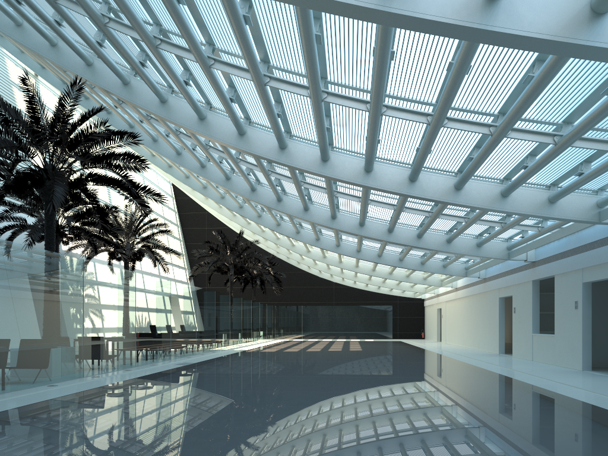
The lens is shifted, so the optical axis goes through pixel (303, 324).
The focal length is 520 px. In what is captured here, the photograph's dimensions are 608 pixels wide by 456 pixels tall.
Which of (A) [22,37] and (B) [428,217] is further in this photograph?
(B) [428,217]

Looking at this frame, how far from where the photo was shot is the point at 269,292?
1670 inches

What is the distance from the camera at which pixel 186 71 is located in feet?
32.3

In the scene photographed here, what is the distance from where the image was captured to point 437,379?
11.7m

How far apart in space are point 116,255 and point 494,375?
60.6 feet

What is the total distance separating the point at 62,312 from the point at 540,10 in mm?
9690

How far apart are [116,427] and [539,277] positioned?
1408 centimetres

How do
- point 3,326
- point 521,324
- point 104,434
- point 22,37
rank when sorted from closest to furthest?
point 104,434
point 3,326
point 22,37
point 521,324

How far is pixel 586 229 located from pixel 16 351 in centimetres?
1307

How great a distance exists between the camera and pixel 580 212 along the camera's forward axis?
10.6 m

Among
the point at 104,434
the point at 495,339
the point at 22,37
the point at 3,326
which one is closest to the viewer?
the point at 104,434

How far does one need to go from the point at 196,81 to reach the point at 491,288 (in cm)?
1552

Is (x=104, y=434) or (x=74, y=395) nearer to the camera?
(x=104, y=434)

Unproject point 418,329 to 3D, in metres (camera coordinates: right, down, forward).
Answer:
(9.13, 0.39, 41.35)

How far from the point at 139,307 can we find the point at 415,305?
30.0m

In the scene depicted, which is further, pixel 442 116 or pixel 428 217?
pixel 428 217

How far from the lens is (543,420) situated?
21.8 feet

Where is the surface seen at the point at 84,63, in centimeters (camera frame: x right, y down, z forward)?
(-491, -583, 1156)

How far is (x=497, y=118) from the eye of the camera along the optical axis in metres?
7.99

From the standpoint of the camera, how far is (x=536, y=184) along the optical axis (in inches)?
426

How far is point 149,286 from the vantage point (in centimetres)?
1537

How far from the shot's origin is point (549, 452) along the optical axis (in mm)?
5009

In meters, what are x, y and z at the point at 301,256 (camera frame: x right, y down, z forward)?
(-0.18, -4.48, 34.30)
